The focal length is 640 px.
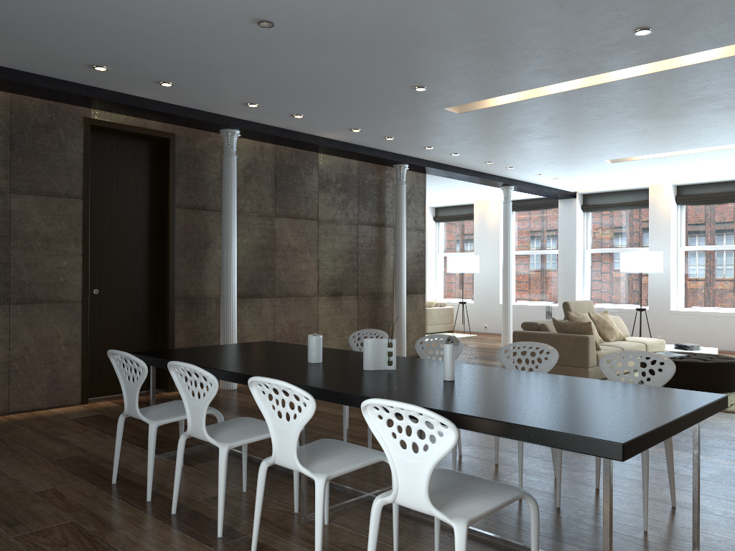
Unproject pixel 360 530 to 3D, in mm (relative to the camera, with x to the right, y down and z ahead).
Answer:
(-34, 1266, 3158)

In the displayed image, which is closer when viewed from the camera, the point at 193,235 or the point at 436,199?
the point at 193,235

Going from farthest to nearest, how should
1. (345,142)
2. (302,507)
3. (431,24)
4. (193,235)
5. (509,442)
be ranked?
(345,142)
(193,235)
(509,442)
(431,24)
(302,507)

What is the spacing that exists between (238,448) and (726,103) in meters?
5.64

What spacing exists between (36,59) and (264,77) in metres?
1.82

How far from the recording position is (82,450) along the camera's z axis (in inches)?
180

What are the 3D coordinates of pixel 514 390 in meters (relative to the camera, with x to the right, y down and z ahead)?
(0.69, 0.54, 2.97)

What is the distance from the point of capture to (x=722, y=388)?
6.87 meters

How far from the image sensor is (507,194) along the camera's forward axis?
1137 centimetres

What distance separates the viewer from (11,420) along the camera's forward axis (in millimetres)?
5539

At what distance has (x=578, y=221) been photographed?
1305 centimetres

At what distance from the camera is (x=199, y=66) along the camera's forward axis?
5.27 m

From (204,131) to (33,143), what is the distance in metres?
1.85

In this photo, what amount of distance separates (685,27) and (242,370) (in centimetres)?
377

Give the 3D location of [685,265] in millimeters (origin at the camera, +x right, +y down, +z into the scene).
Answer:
(5915, -194, 11855)

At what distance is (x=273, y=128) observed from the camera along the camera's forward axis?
735cm

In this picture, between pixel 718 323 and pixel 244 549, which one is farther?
pixel 718 323

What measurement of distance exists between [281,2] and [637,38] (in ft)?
8.40

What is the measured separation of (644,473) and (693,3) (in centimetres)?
292

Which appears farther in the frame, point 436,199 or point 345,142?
point 436,199

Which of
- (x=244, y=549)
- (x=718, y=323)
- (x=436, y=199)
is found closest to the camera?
(x=244, y=549)

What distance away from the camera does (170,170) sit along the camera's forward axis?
22.6ft

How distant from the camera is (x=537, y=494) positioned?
369cm
